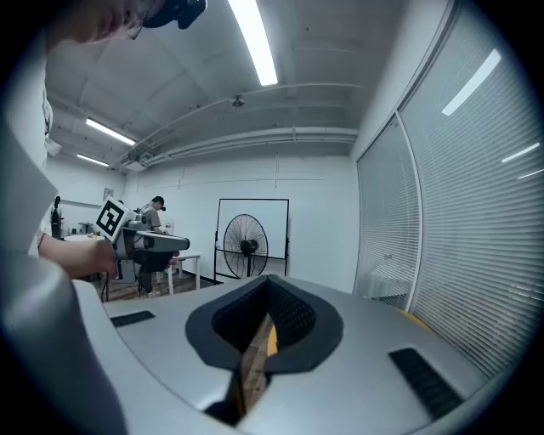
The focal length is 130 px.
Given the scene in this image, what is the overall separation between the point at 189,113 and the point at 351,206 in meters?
3.36

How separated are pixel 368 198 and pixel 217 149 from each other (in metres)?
2.85

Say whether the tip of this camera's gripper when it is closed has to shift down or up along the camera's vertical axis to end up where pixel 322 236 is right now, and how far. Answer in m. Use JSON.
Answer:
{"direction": "down", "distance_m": 0.328}

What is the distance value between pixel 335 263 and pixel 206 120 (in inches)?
152.62

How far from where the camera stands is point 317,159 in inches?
90.85

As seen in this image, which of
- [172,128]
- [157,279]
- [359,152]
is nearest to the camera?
[359,152]

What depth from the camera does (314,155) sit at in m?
2.33

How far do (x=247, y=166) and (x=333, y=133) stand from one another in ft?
5.79

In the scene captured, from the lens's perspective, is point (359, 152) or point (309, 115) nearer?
point (359, 152)

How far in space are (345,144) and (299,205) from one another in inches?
62.76

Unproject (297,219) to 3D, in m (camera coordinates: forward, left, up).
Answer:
(2.282, -0.481, -0.085)

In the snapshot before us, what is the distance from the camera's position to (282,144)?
8.185 feet

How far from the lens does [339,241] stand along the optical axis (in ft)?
6.74

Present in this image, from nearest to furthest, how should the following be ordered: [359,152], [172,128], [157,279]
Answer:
1. [359,152]
2. [157,279]
3. [172,128]

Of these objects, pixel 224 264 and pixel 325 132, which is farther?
pixel 224 264

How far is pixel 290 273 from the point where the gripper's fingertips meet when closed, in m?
2.38

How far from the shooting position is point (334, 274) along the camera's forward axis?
6.598 ft

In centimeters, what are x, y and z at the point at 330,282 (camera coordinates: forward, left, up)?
(201.6, -106.6, -120.6)

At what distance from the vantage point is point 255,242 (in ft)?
5.36

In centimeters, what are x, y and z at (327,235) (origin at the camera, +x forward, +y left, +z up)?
(212.0, -100.1, -36.5)

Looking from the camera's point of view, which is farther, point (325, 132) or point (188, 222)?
point (188, 222)

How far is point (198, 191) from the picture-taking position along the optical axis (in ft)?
9.37

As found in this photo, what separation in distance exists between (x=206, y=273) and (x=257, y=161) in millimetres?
2741

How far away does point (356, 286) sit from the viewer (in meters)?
1.60

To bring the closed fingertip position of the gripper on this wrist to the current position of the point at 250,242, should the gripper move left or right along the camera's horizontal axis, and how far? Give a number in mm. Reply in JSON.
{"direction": "left", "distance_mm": 247}

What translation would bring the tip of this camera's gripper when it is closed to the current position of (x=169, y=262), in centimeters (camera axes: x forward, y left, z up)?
(12.5, 21.5, -5.3)

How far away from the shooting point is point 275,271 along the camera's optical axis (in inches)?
89.37
